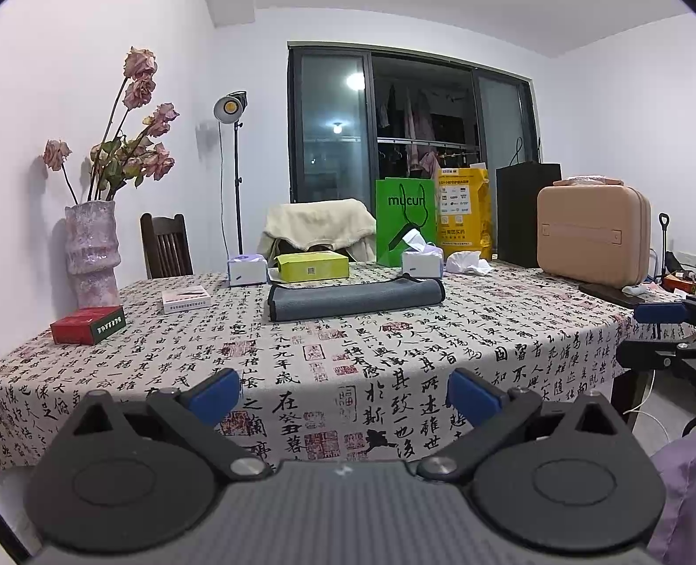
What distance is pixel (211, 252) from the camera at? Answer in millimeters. 1984 millimetres
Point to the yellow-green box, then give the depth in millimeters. (312, 266), 817 millimetres
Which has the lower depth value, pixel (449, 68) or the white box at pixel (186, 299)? The white box at pixel (186, 299)
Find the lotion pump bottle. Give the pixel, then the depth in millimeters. Can't see any lotion pump bottle
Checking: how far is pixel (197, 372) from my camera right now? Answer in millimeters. 328 millimetres
